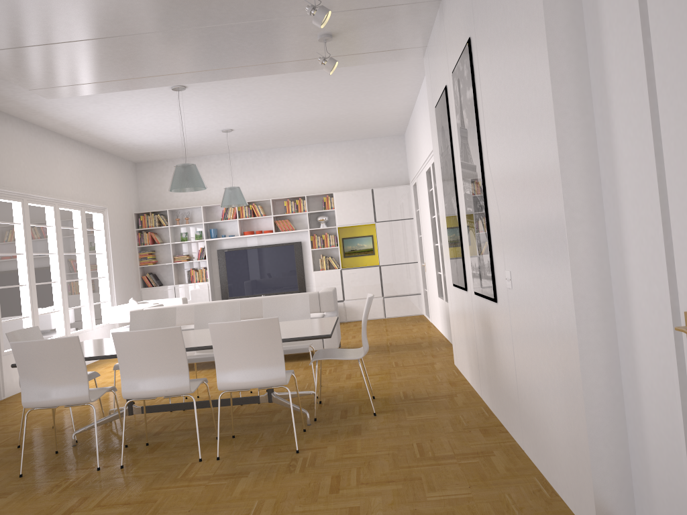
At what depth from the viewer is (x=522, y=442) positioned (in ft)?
11.9

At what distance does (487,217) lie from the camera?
3960 mm

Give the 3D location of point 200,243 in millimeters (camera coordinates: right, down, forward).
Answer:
(-2817, -25, 11697)

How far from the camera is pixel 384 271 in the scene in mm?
11267

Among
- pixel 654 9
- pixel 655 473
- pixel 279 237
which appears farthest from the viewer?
pixel 279 237

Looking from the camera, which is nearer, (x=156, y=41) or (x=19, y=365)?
(x=19, y=365)

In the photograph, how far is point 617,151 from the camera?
2293 mm

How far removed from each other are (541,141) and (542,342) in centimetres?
101

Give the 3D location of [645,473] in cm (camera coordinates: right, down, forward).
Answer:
(118, 89, 233)

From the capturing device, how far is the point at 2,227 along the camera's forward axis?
24.0ft

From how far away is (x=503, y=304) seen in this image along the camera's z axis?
378 centimetres

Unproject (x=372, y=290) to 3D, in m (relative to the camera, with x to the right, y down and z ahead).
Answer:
(0.55, 0.86, 11.27)

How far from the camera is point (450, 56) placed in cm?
479

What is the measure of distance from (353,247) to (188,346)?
7282 millimetres

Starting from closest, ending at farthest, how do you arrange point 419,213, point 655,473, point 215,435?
point 655,473
point 215,435
point 419,213

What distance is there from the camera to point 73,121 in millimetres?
8254

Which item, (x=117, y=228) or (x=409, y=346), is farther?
(x=117, y=228)

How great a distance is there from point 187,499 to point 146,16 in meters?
3.58

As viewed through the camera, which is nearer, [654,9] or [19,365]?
[654,9]

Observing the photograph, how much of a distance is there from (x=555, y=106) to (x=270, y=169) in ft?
31.5

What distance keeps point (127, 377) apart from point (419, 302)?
7743 millimetres

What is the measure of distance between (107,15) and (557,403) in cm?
421

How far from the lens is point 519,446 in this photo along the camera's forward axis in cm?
369
